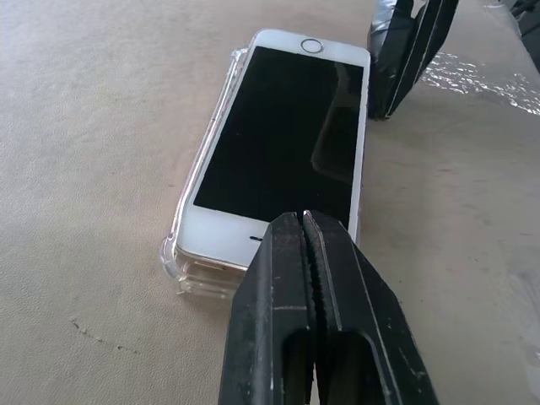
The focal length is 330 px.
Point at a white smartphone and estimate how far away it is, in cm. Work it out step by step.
Position in the image: (282, 155)
Opposite edges: (212, 139), (361, 170)
Size in pixels = √((361 − 212)² + (170 − 139)²) = 152 px
Real size ≈ 5.6 cm
Depth = focal length × real size / size in pixels = 330 × 5.6 / 152 = 12.2 cm
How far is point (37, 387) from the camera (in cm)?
8.2
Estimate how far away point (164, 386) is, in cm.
8.6
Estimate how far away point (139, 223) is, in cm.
11.2
